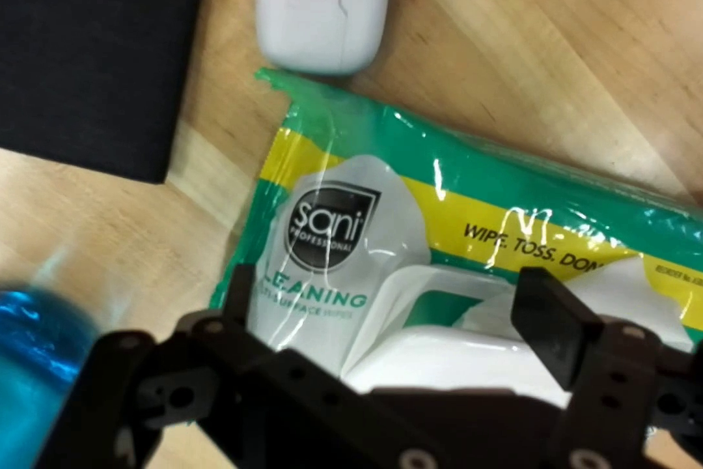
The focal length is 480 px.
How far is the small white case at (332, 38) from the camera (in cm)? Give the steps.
Physical size ≈ 4.5 cm
Opposite edges: (257, 38), (381, 38)
Size in the image = 381 - 257 = 124 px
Depth = focal length · physical size / size in the image = 480 · 4.5 / 124 = 17.4 cm
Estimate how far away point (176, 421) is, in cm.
11.4
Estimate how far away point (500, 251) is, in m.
0.177
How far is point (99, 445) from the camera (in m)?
0.080
